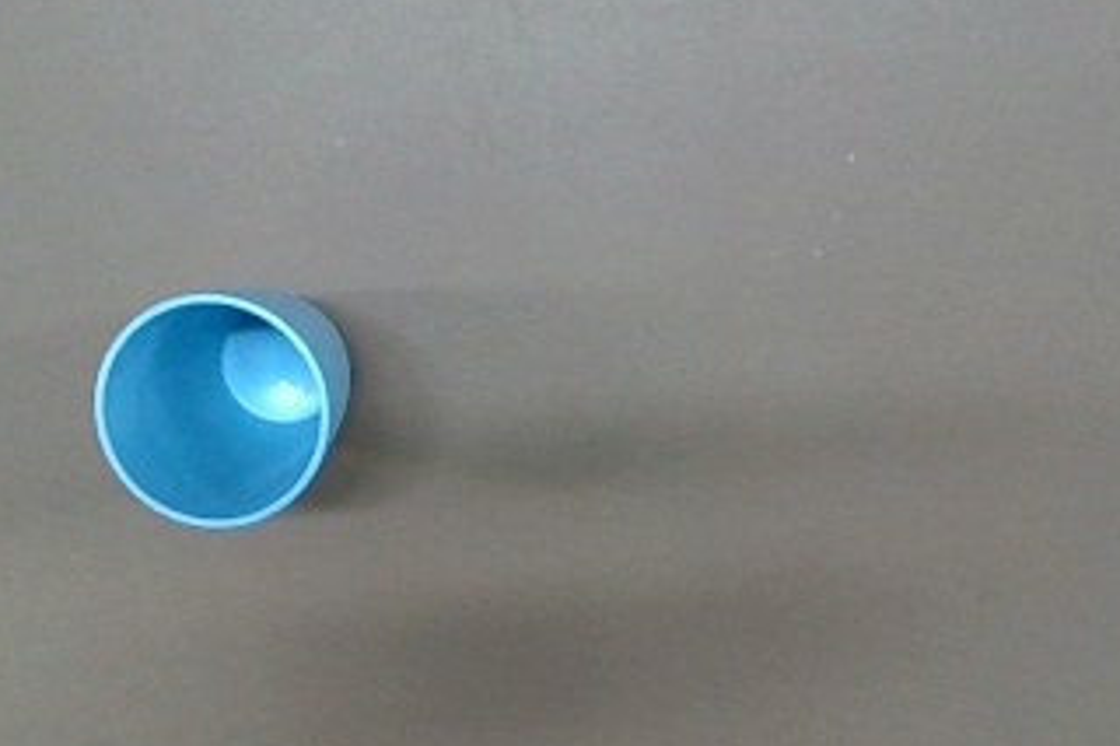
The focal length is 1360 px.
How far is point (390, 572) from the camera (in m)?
0.571
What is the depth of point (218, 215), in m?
0.544
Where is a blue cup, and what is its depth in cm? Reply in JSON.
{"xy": [218, 397], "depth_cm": 54.4}
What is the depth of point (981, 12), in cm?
52.9
